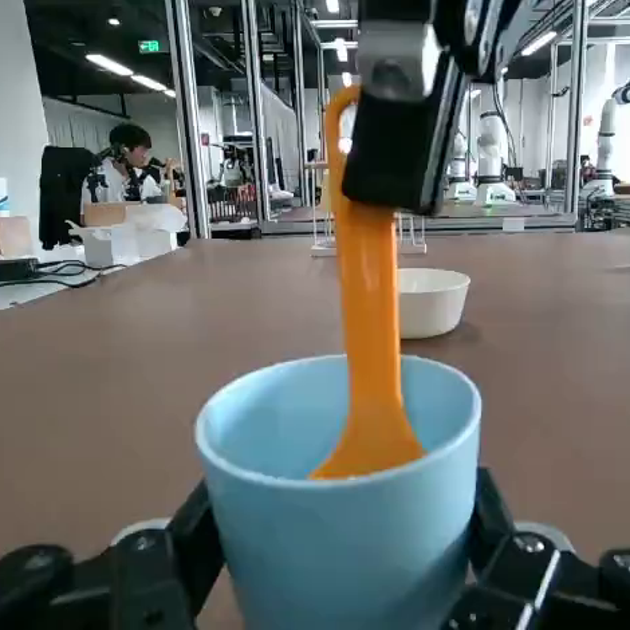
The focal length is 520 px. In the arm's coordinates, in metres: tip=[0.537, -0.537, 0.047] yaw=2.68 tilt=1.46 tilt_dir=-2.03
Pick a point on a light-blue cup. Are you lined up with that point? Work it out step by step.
Light-blue cup: at (357, 552)
Going straight down, the gripper lands at: (354, 484)
Error right in the image ≈ 0.005 m
Error up in the image ≈ -0.050 m
Image right, in the arm's axes = (cos(yaw), sin(yaw)) = (cos(2.68), sin(2.68)) = (-0.895, 0.445)
Image up, in the arm's axes = (-sin(yaw), cos(yaw)) = (-0.445, -0.895)
Move = error right × image right + error up × image up = 0.005 × (-0.895, 0.445) + (-0.050) × (-0.445, -0.895) = (0.018, 0.047) m
Goal = tip + move = (0.537, -0.537) + (0.018, 0.047) = (0.555, -0.490) m
Distance to move = √(0.018² + 0.047²) = 0.050 m
Lined up (within 0.02 m)? 0.050 ≥ 0.02, so no
